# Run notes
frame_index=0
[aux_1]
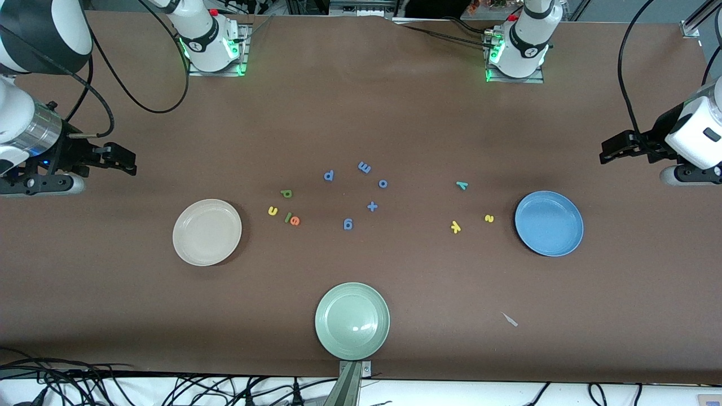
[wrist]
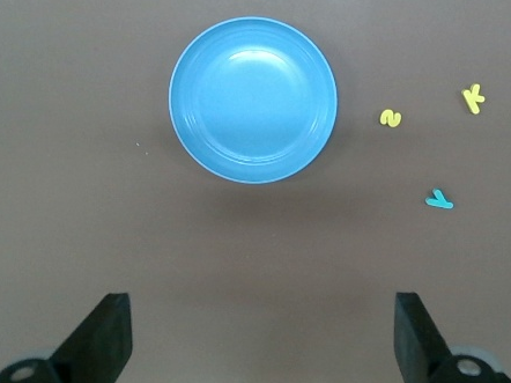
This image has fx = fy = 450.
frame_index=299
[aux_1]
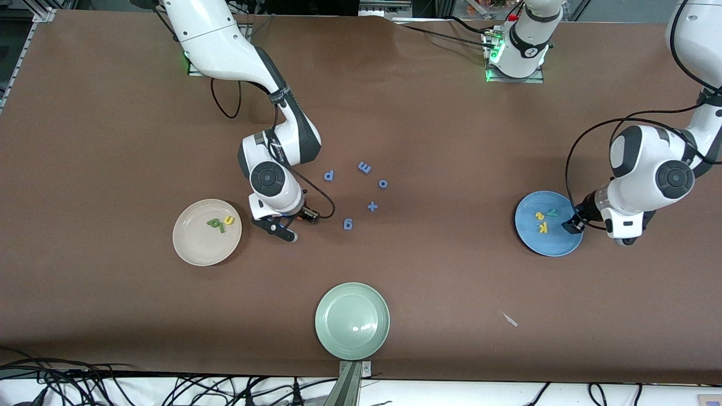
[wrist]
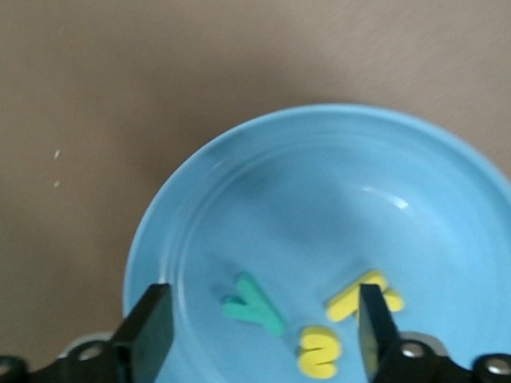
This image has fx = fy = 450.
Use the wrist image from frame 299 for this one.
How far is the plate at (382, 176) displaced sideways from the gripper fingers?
Right: 5.3 cm

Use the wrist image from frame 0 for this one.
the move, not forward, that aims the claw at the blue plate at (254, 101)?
Left: 3.6 cm / up: 6.8 cm

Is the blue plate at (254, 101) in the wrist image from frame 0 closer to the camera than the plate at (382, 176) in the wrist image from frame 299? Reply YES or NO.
NO

